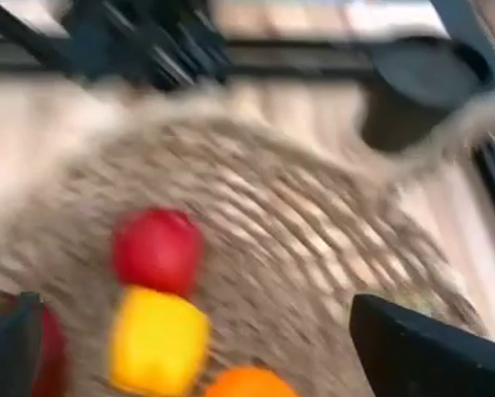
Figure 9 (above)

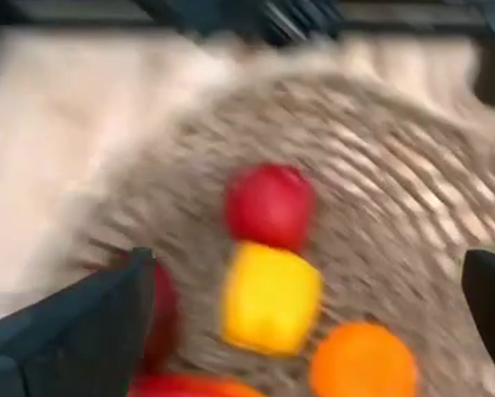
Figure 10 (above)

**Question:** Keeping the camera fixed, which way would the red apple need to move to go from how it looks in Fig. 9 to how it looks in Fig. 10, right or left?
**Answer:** Right.

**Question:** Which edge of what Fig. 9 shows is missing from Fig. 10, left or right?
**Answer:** Right.

